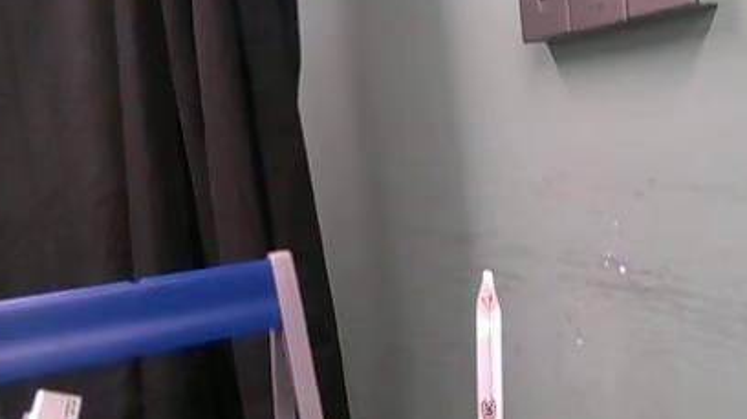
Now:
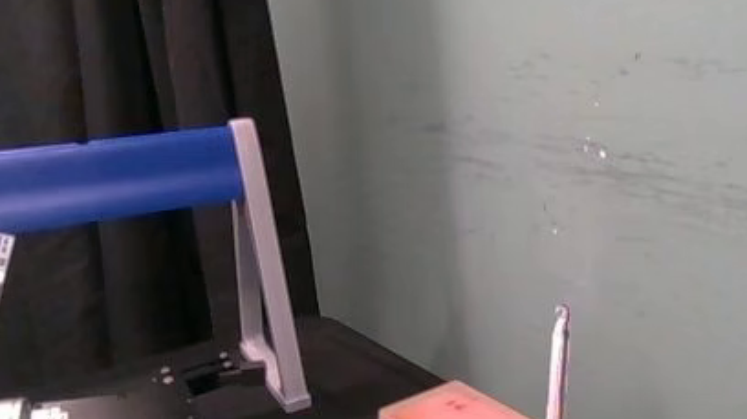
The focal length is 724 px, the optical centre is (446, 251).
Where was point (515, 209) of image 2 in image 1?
[539, 319]
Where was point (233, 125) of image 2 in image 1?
[272, 258]
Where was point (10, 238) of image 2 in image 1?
[77, 399]
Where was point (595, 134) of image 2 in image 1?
[615, 251]
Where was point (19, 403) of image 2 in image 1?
out of view
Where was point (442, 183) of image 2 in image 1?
[468, 292]
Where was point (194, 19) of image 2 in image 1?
[234, 147]
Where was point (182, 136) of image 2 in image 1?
[224, 271]
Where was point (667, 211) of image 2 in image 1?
[687, 326]
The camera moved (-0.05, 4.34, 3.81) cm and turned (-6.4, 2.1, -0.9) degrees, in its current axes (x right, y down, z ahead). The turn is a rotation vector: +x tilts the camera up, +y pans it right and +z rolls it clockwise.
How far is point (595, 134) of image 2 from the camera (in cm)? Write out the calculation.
Match in image 1: (615, 251)
Lens distortion: small
Without the rotation = (615, 251) rotated by (6.4, -2.1, 0.9) degrees = (589, 173)
Shift in y = 173 - 134 = 39 px
Pixels from centre = 173 - 251 = -78 px
Depth = (focal length * move down - pixels from centre * move ahead) / shift = (724 * 4.34 - (-78) * 3.81) / 39 = (3142.16 - (-297.18)) / 39 = 3439.34 / 39 = 88.2 cm
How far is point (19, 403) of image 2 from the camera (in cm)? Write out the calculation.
Match in image 1: out of view, so can't triangulate
Estimated depth: about 43.8 cm
